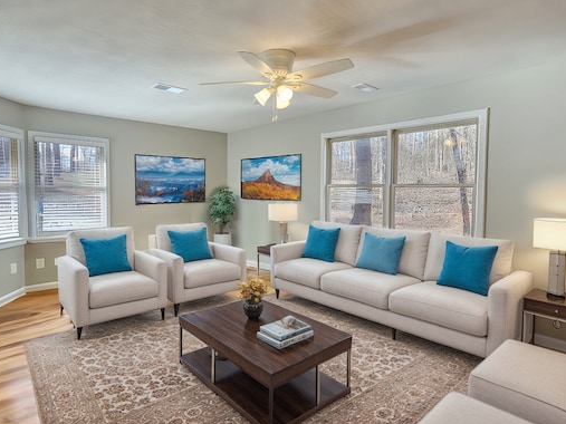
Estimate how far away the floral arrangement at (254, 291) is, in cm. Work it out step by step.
Edge pixels: (238, 290), (268, 290)
Real size ≈ 22.5 cm
Apparent size = 268 − 238 = 30 px
Focal length ≈ 350 px
Depth = focal length × real size ÷ apparent size = 350 × 22.5 ÷ 30 = 262.5 cm
